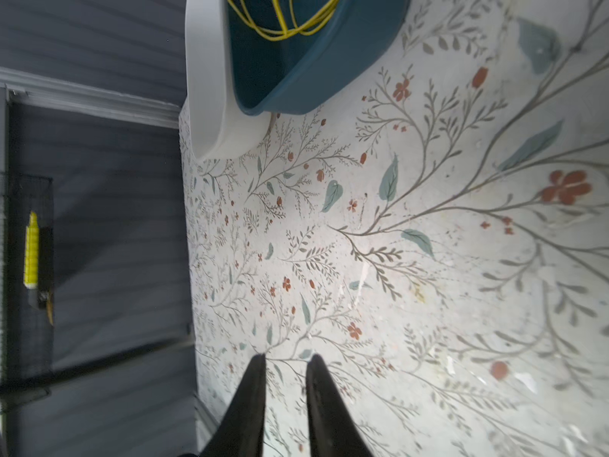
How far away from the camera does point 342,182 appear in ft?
0.760

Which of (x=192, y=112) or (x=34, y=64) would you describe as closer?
(x=192, y=112)

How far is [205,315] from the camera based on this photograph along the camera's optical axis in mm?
567

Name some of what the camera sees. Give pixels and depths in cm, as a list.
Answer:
- floral bench [449,237]: 16.5 cm

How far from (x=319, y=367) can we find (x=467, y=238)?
0.122 m

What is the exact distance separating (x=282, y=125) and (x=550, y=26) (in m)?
0.227

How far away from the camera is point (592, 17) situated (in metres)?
0.117

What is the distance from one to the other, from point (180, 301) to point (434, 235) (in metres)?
0.698

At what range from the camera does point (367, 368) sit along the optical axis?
0.221 meters

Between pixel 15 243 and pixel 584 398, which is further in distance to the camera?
pixel 15 243

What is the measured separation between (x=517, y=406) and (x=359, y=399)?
117 mm

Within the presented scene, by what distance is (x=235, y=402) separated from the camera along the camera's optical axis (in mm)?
70

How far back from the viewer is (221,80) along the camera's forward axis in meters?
0.405

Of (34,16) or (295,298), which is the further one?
(34,16)

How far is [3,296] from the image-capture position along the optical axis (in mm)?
471

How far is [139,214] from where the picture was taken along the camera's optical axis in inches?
25.81

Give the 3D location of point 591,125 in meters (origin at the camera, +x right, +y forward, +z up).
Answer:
(0.123, 0.119, 0.042)

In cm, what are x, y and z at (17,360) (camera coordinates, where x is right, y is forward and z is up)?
(-58.1, 48.2, -25.1)
